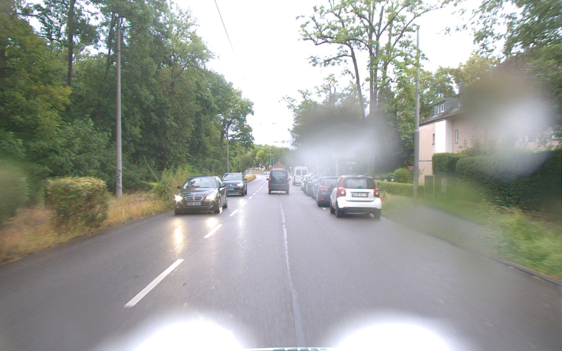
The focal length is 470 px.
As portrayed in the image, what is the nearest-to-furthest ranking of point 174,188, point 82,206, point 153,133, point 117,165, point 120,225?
1. point 82,206
2. point 120,225
3. point 174,188
4. point 117,165
5. point 153,133

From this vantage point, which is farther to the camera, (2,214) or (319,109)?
(319,109)

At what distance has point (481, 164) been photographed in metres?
20.1

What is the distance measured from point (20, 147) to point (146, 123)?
20.9 meters

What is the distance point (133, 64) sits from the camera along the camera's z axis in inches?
1394

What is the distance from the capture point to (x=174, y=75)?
47.6 meters

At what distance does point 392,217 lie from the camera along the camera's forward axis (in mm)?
17294

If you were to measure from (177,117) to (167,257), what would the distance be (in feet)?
135

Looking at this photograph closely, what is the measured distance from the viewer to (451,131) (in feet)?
131

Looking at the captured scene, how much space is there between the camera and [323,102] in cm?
5273

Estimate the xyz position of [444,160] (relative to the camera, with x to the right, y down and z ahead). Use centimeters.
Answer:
(875, -63, 2600)

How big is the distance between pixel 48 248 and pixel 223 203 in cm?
1014

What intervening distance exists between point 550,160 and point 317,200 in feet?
44.5

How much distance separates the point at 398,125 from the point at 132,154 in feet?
109

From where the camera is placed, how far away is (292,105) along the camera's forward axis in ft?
197

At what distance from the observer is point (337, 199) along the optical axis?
1796 cm

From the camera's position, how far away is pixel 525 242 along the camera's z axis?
9239mm

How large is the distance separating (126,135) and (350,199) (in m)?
24.3

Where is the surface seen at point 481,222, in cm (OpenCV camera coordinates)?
(504, 121, 1213)

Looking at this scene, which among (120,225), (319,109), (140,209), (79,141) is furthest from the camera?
(319,109)

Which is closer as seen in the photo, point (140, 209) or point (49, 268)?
point (49, 268)

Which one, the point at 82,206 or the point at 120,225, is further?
the point at 120,225

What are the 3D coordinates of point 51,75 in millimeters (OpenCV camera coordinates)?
(-11796, -4683, 23835)
